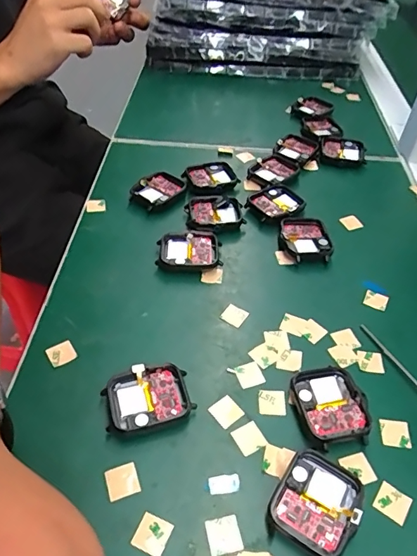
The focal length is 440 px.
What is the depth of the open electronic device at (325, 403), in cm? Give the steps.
Edges: (325, 367), (325, 450)
Physical size ~ 4.8 cm
Apparent size = 450 - 367 = 83 px
Depth = focal length * physical size / apparent size = 440 * 4.8 / 83 = 25.4 cm
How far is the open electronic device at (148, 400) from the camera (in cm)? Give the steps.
Edges: (106, 429), (196, 406)
Physical size ~ 5.3 cm
Apparent size = sqrt((196 - 106)**2 + (429 - 406)**2) = 93 px
Depth = focal length * physical size / apparent size = 440 * 5.3 / 93 = 25.1 cm
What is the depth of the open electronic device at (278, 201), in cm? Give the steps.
Edges: (244, 207), (305, 202)
Physical size ~ 5.3 cm
Apparent size = sqrt((305 - 244)**2 + (207 - 202)**2) = 61 px
Depth = focal length * physical size / apparent size = 440 * 5.3 / 61 = 38.2 cm
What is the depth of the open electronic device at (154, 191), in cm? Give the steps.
Edges: (129, 191), (185, 191)
Physical size ~ 4.9 cm
Apparent size = 185 - 129 = 56 px
Depth = focal length * physical size / apparent size = 440 * 4.9 / 56 = 38.5 cm
